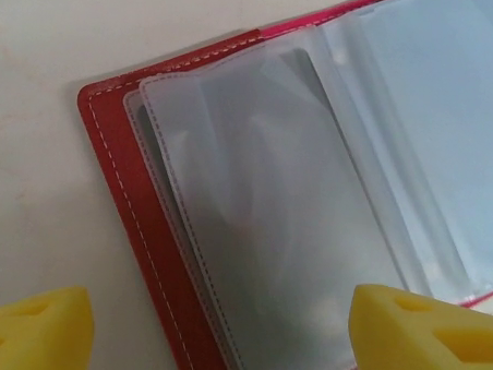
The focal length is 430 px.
Query: State whether the red stitched card holder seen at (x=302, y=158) appears left or right of the gripper.
Result: right
Query: Would the gripper still be short of the red stitched card holder after advancing 19 mm in the direction it points?
Result: yes
